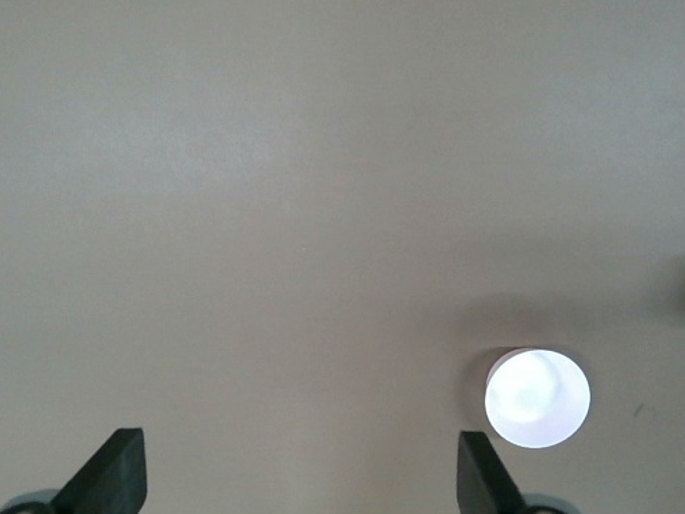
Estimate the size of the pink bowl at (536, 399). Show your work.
True size ≈ 11.8 cm
Opposite edges: (485, 391), (589, 407)
Size in the image = √((589 − 485)² + (407 − 391)²) = 105 px
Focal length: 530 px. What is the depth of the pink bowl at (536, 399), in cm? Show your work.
Depth = focal length × true size / size in the image = 530 × 11.8 / 105 = 59.6 cm
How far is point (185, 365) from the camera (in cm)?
66.3
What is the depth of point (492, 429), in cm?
65.6
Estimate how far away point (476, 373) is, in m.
0.646
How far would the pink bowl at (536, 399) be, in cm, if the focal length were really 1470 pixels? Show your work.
Depth = focal length × true size / size in the image = 1470 × 11.8 / 105 = 165.2 cm
